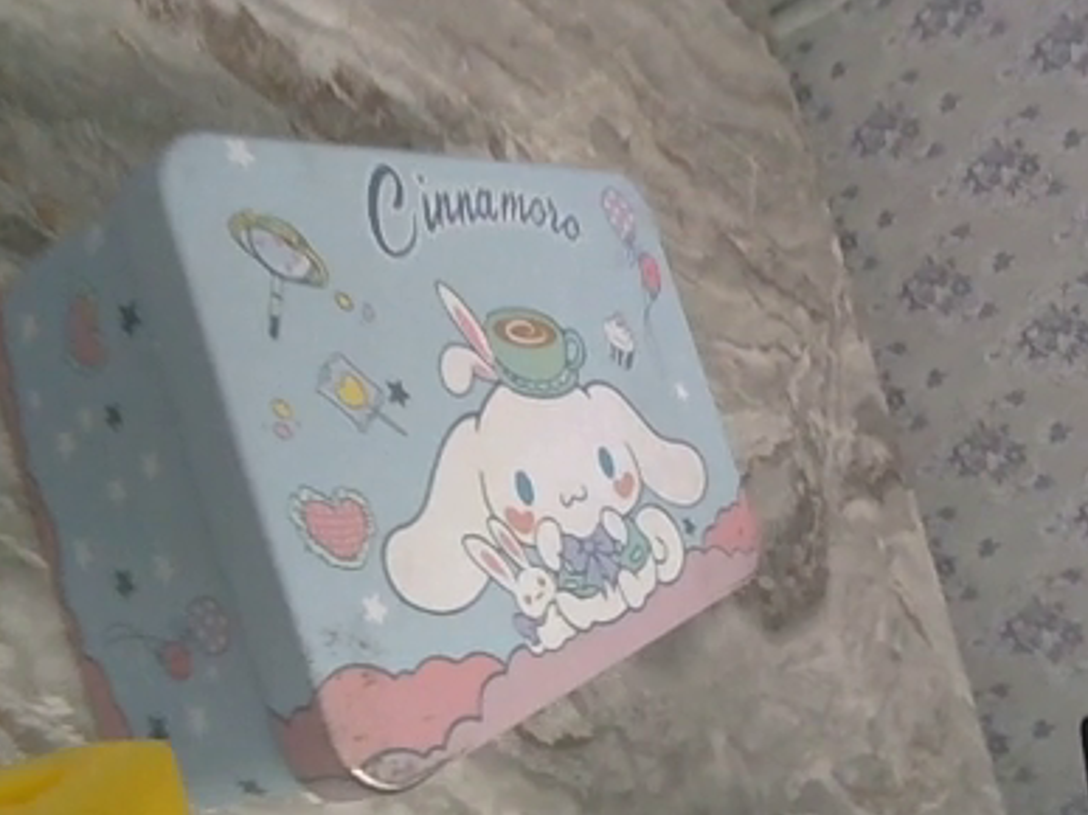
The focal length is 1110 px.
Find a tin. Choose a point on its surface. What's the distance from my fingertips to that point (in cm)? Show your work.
Where the fingertips would meet: at (638, 796), depth ≈ 9.3 cm
Tin: at (425, 473), depth ≈ 23.4 cm
Ahead = object depth - fingertip depth = 23.4 - 9.3 = 14.1 cm
Right of the fingertips ≈ -4.2 cm
Down from the fingertips ≈ -1.6 cm
Total distance = √(ahead² + right² + down²) = √(14.1² + (-4.2)² + (-1.6)²) = 14.8 cm
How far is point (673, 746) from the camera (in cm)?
40.5
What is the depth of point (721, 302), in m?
0.554
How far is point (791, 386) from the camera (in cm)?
59.0
